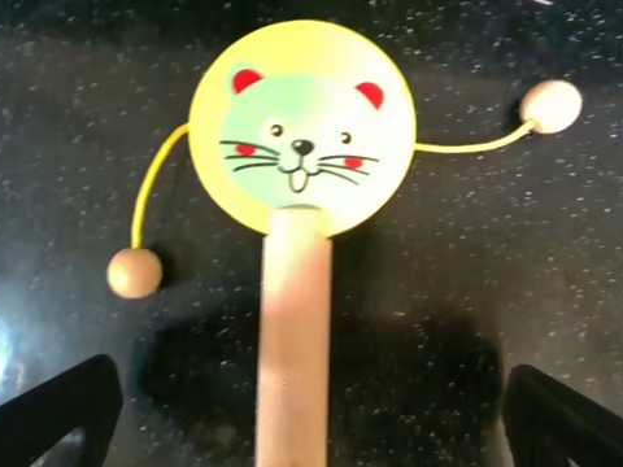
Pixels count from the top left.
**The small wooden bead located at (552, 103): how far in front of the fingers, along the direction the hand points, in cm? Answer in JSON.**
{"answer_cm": 2.5}

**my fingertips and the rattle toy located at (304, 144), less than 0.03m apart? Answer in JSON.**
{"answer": false}

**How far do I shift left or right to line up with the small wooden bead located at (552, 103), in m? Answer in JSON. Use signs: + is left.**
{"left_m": -0.053}

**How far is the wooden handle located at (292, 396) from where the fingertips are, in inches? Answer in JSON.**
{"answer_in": 0.5}

